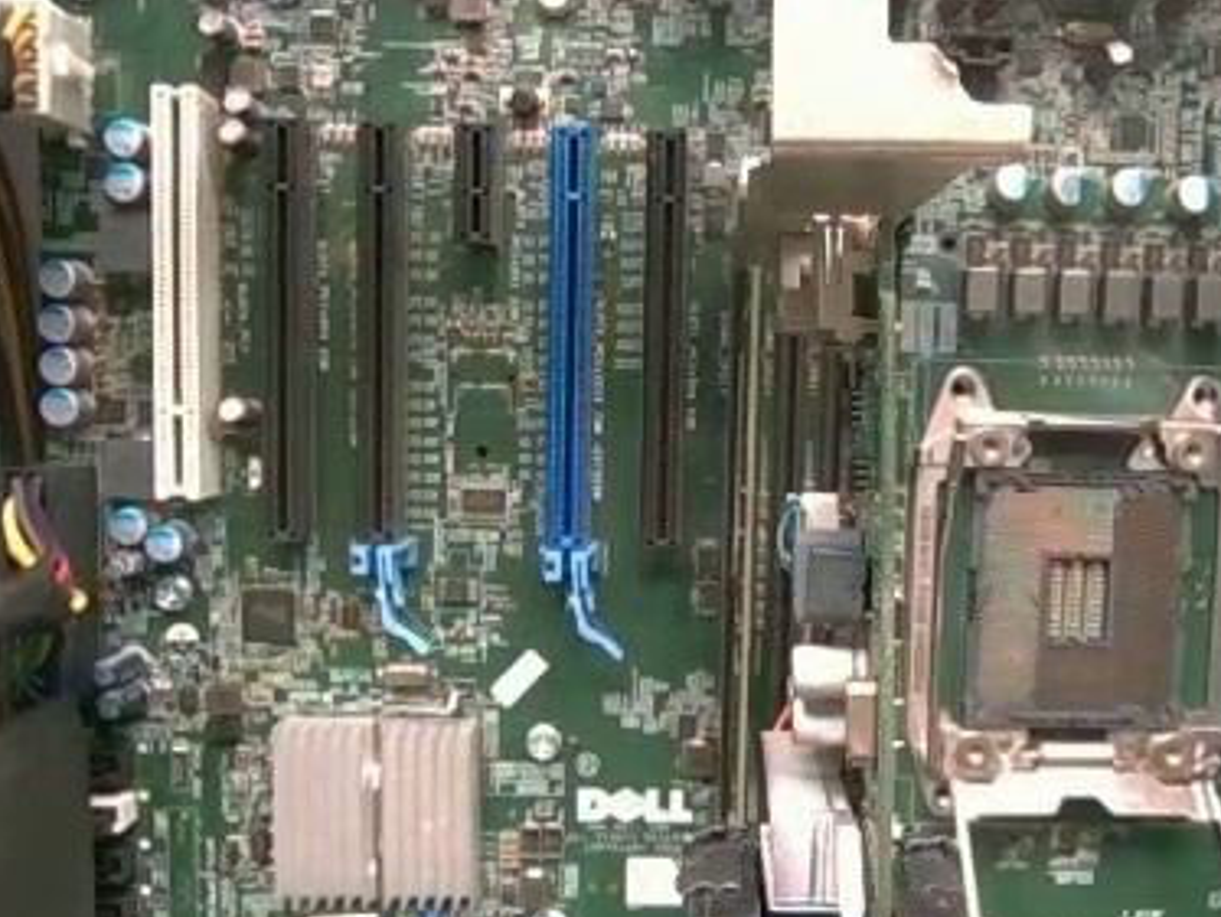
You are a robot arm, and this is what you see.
Tell me if the empty CPU socket is wider than 1 inch. Write 1 for yes and 0 for no.
1
The green motherboard near (x=491, y=530) from the empty CPU socket near (x=1075, y=572), distance? A rough figure will do.
5 inches
